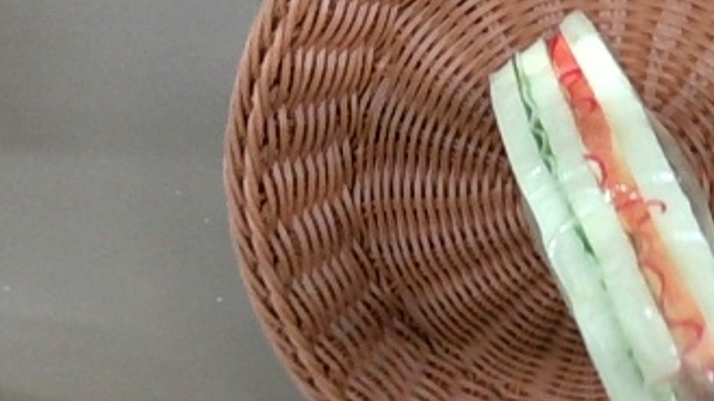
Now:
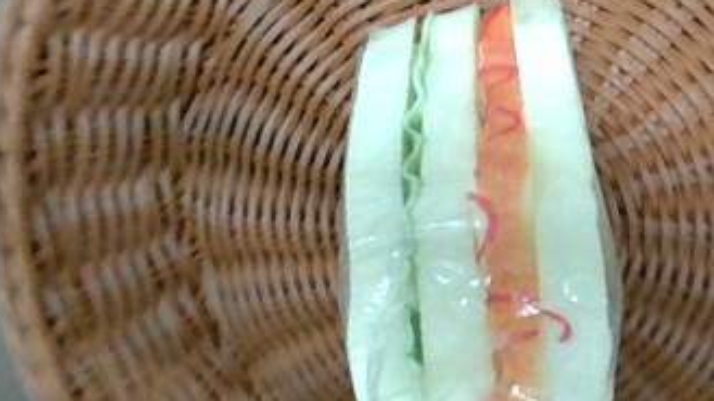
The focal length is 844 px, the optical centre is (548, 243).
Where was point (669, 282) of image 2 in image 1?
out of view
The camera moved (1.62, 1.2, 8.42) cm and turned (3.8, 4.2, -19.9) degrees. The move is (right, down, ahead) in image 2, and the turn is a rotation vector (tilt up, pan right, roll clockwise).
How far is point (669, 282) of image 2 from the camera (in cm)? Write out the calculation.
Same point in image 1: out of view, so can't triangulate
Estimated depth ≈ 26.5 cm
